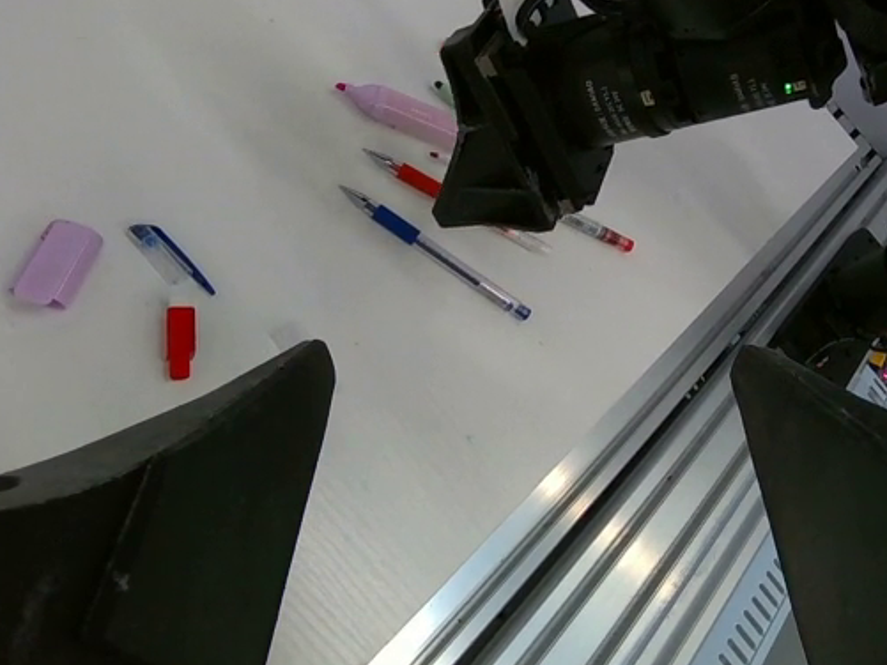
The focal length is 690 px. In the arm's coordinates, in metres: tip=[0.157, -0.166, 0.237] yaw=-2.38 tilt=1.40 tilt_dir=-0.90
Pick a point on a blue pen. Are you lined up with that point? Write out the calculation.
Blue pen: pixel (408, 232)
Where the gripper would land if lowered vertically: (308, 518)
Error right in the image: about 0.029 m
Error up in the image: about 0.166 m
Image right, in the arm's axes = (cos(yaw), sin(yaw)) = (cos(-2.38), sin(-2.38)) = (-0.724, -0.690)
Image up, in the arm's axes = (-sin(yaw), cos(yaw)) = (0.690, -0.724)
Move = error right * image right + error up * image up = 0.029 * (-0.724, -0.690) + 0.166 * (0.690, -0.724) = (0.094, -0.140) m
Goal = tip + move = (0.157, -0.166) + (0.094, -0.140) = (0.251, -0.306) m
Length of the move = sqrt(0.094^2 + (-0.140)^2) = 0.169 m
Lined up (within 0.02 m)? 0.169 >= 0.02, so no
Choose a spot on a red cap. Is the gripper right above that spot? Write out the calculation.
Red cap: pixel (179, 317)
Where the gripper would land if lowered vertically: (308, 518)
Error right in the image: about -0.078 m
Error up in the image: about 0.082 m
Image right, in the arm's axes = (cos(yaw), sin(yaw)) = (cos(-2.38), sin(-2.38)) = (-0.724, -0.690)
Image up, in the arm's axes = (-sin(yaw), cos(yaw)) = (0.690, -0.724)
Move = error right * image right + error up * image up = -0.078 * (-0.724, -0.690) + 0.082 * (0.690, -0.724) = (0.113, -0.006) m
Goal = tip + move = (0.157, -0.166) + (0.113, -0.006) = (0.270, -0.172) m
Length of the move = sqrt(0.113^2 + (-0.006)^2) = 0.113 m
Lined up (within 0.02 m)? 0.113 >= 0.02, so no
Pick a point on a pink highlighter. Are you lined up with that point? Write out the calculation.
Pink highlighter: pixel (392, 108)
Where the gripper would land if lowered vertically: (308, 518)
Error right in the image: about 0.007 m
Error up in the image: about 0.248 m
Image right, in the arm's axes = (cos(yaw), sin(yaw)) = (cos(-2.38), sin(-2.38)) = (-0.724, -0.690)
Image up, in the arm's axes = (-sin(yaw), cos(yaw)) = (0.690, -0.724)
Move = error right * image right + error up * image up = 0.007 * (-0.724, -0.690) + 0.248 * (0.690, -0.724) = (0.166, -0.184) m
Goal = tip + move = (0.157, -0.166) + (0.166, -0.184) = (0.323, -0.350) m
Length of the move = sqrt(0.166^2 + (-0.184)^2) = 0.248 m
Lined up (within 0.02 m)? 0.248 >= 0.02, so no
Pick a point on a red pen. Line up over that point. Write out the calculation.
Red pen: pixel (411, 175)
Where the gripper would land if lowered vertically: (308, 518)
Error right in the image: about 0.026 m
Error up in the image: about 0.206 m
Image right, in the arm's axes = (cos(yaw), sin(yaw)) = (cos(-2.38), sin(-2.38)) = (-0.724, -0.690)
Image up, in the arm's axes = (-sin(yaw), cos(yaw)) = (0.690, -0.724)
Move = error right * image right + error up * image up = 0.026 * (-0.724, -0.690) + 0.206 * (0.690, -0.724) = (0.123, -0.167) m
Goal = tip + move = (0.157, -0.166) + (0.123, -0.167) = (0.280, -0.333) m
Length of the move = sqrt(0.123^2 + (-0.167)^2) = 0.207 m
Lined up before the move (within 0.02 m)? 0.207 >= 0.02, so no
